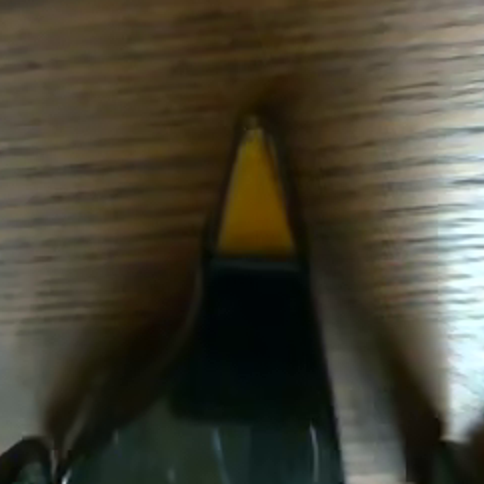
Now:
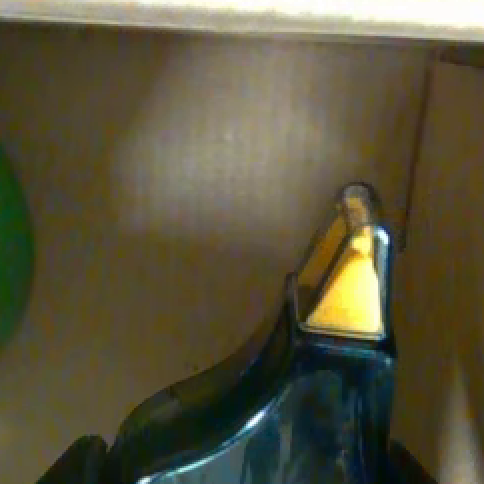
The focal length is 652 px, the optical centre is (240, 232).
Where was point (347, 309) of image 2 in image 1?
moved
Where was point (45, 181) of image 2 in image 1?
out of view
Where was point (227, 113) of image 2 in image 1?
out of view
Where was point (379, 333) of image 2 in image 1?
moved
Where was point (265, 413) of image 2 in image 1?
moved
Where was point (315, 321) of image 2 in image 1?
moved
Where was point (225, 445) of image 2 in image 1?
moved
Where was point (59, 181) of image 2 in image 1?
out of view
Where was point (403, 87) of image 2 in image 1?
out of view
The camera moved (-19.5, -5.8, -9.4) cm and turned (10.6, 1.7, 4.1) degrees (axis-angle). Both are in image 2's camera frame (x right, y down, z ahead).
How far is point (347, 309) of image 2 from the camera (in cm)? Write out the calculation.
Match in image 1: it moved, so can't triangulate
Depth ~ 7.4 cm
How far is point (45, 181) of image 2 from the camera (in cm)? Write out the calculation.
Match in image 1: out of view, so can't triangulate
Depth ~ 13.8 cm
